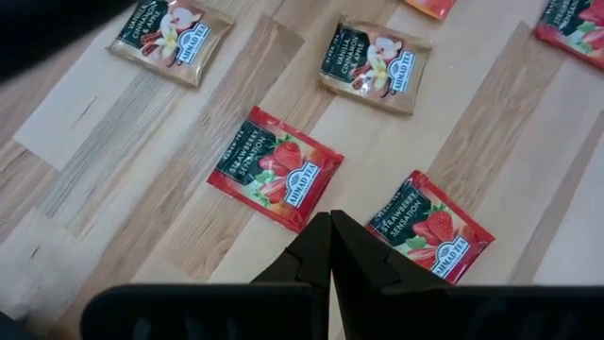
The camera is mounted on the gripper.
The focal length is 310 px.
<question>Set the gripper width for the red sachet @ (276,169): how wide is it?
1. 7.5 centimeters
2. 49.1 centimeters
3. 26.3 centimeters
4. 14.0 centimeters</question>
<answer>1.</answer>
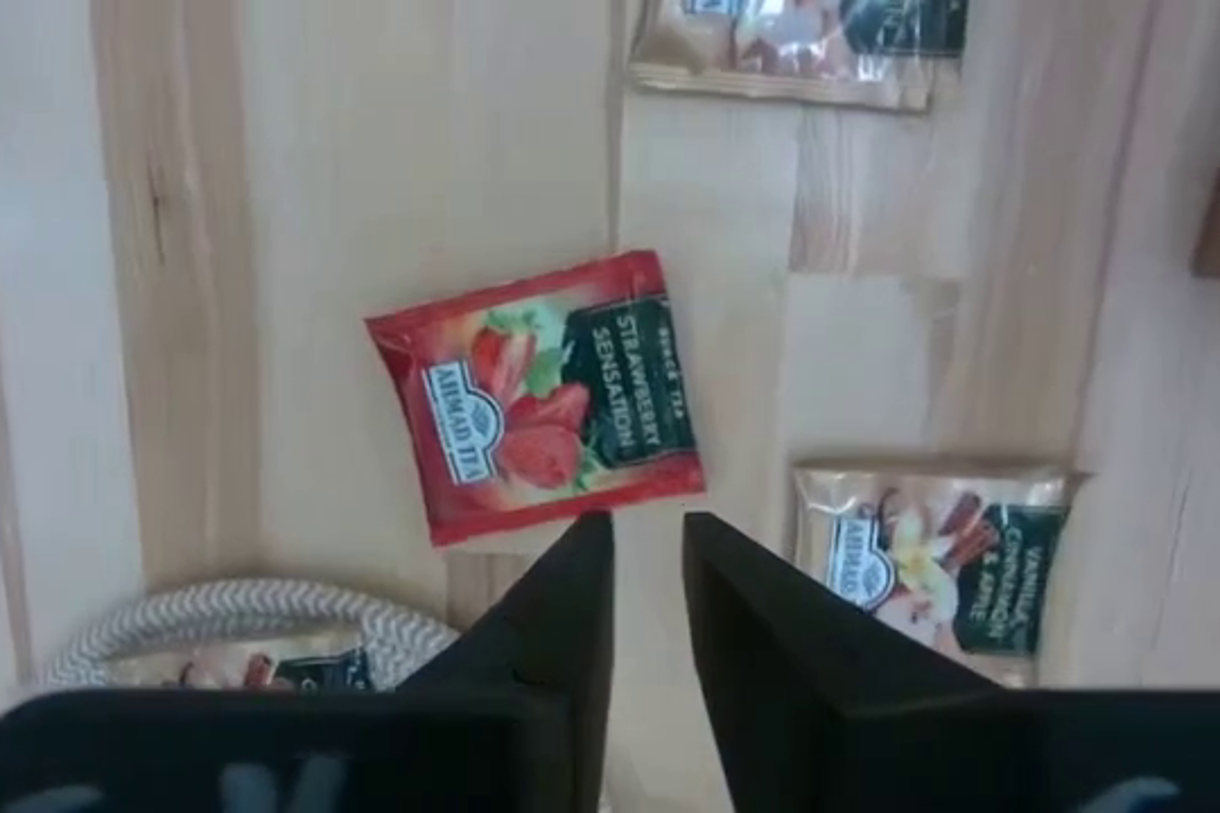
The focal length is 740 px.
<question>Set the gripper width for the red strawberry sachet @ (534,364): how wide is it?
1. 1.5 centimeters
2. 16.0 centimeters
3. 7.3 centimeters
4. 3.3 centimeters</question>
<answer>3.</answer>
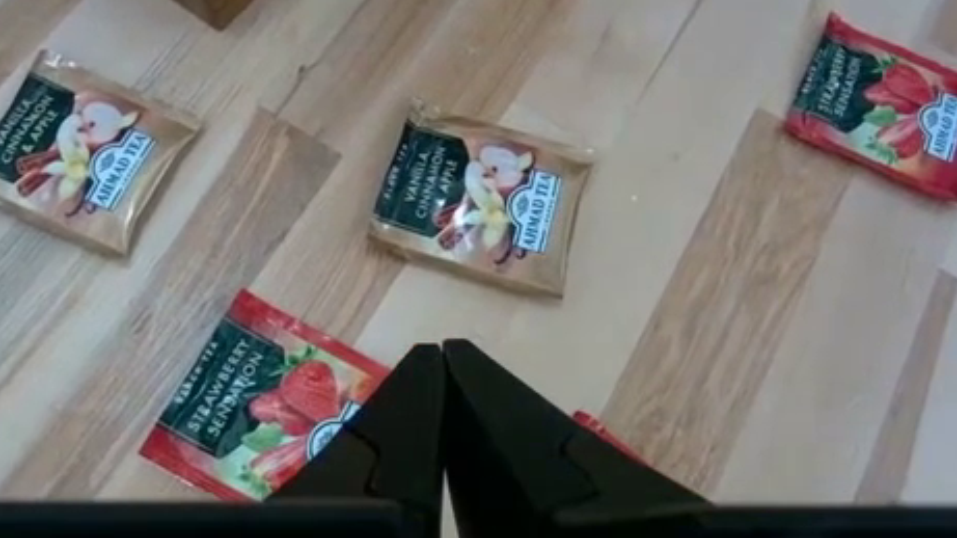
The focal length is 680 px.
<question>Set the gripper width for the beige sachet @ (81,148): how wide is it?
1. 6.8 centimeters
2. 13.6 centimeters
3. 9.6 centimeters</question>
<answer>1.</answer>
